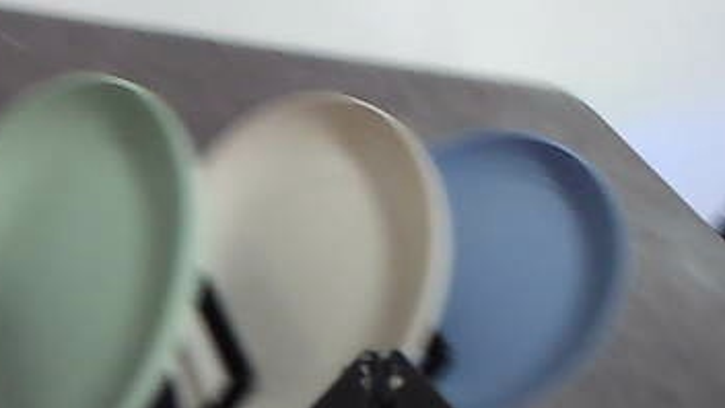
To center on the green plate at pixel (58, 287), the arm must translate left.
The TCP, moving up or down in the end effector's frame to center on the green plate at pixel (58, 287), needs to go 12.3cm down.
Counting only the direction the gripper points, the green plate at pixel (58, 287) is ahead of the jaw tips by 28.3cm.
